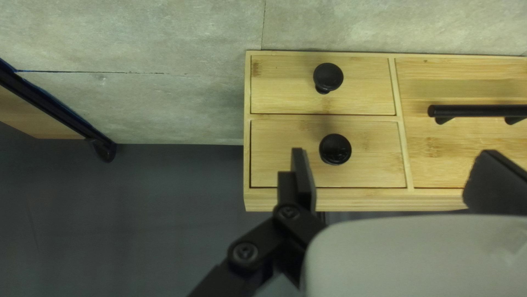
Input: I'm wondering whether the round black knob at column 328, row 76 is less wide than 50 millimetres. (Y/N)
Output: Y
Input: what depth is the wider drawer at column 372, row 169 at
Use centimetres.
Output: I'd estimate 29.0 centimetres.
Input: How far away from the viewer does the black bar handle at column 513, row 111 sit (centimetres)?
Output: The depth is 28.8 centimetres.
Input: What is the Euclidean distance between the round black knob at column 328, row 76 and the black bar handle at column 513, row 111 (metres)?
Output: roughly 0.183 metres
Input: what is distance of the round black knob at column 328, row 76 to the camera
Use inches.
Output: Estimated at 11.6 inches.
